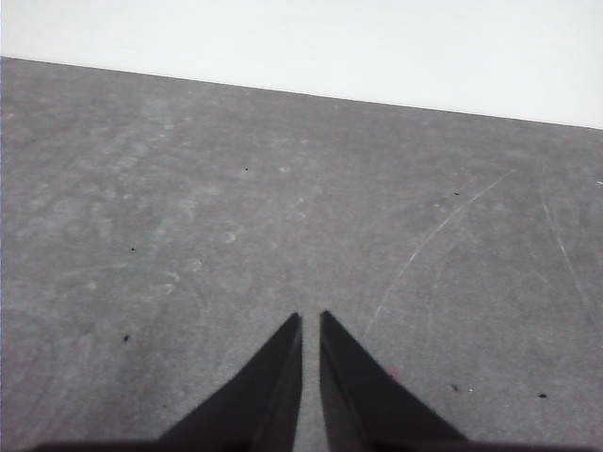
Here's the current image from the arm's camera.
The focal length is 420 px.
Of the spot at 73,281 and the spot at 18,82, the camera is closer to the spot at 73,281.
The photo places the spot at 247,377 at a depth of 0.09 metres.
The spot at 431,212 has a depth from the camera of 0.42 metres.
